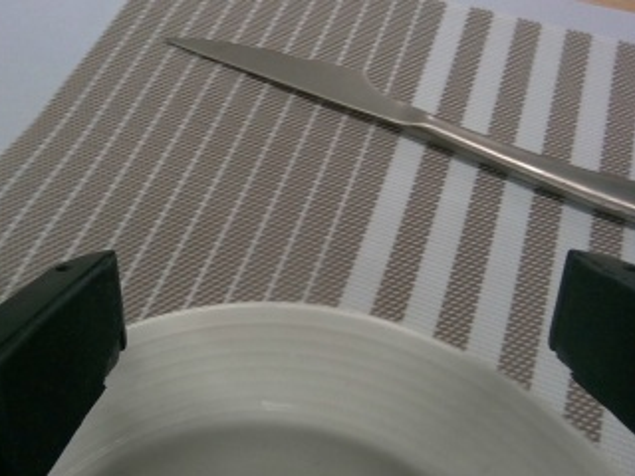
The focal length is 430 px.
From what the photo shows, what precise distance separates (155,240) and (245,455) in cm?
8.4

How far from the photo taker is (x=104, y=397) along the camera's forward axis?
109 millimetres

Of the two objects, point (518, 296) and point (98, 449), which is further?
point (518, 296)

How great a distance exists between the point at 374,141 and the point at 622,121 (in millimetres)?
105

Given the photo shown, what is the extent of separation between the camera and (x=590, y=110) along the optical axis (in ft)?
0.62

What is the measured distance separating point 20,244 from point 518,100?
0.21m

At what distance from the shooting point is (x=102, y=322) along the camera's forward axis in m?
0.08

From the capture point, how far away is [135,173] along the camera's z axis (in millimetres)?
172

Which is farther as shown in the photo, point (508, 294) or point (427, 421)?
point (508, 294)

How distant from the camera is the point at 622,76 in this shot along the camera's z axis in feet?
0.64

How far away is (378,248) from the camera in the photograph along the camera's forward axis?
16.0 centimetres

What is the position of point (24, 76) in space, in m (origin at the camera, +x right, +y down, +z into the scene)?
(-0.137, -0.076, 0.193)

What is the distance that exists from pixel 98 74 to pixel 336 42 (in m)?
0.11

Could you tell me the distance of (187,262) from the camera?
0.16 m

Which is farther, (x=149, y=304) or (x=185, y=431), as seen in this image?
(x=149, y=304)

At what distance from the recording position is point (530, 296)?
15.4 cm

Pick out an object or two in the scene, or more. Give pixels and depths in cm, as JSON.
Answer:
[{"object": "knife", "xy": [429, 123], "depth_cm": 17.7}]

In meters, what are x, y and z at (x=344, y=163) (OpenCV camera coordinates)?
(0.011, -0.030, 0.175)
